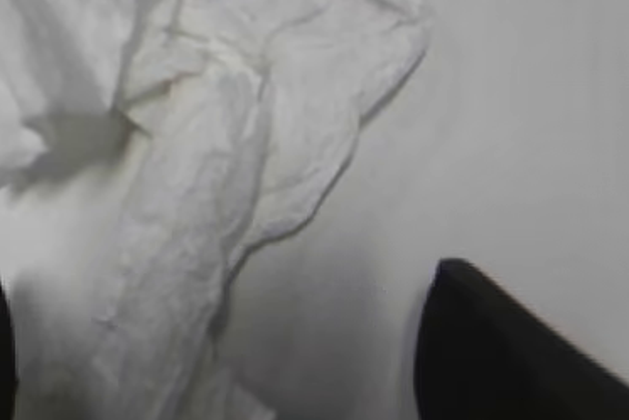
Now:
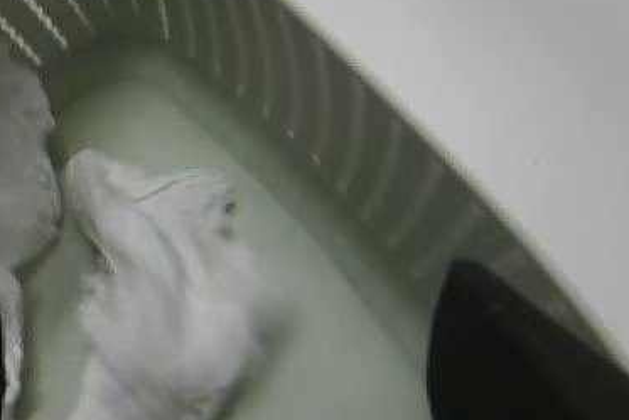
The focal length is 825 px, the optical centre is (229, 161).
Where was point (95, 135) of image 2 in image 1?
out of view
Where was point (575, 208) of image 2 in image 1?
out of view
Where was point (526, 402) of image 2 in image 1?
on the gripper
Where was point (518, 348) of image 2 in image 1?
on the gripper
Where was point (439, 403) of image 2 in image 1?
on the gripper
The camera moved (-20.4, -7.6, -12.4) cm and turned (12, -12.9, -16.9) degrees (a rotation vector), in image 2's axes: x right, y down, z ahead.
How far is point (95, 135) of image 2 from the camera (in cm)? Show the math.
In image 1: out of view, so can't triangulate
Estimated depth ≈ 32.2 cm
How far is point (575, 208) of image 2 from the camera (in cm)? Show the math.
In image 1: out of view, so can't triangulate
Estimated depth ≈ 28.9 cm
